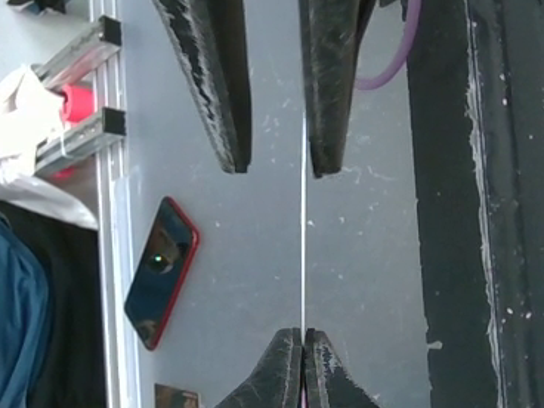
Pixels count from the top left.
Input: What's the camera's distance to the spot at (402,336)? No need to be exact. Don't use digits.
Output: three hundred eighty-two millimetres
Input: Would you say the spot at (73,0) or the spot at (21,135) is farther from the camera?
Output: the spot at (73,0)
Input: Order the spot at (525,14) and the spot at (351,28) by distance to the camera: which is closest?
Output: the spot at (351,28)
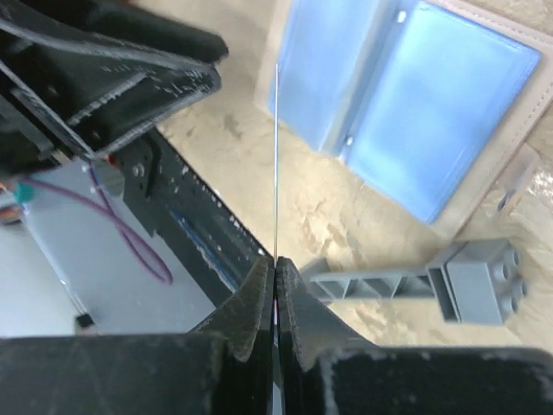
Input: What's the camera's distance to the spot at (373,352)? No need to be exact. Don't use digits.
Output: thirty-three millimetres
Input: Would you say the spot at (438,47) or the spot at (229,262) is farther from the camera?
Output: the spot at (229,262)
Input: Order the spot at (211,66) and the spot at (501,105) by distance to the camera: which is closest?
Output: the spot at (501,105)
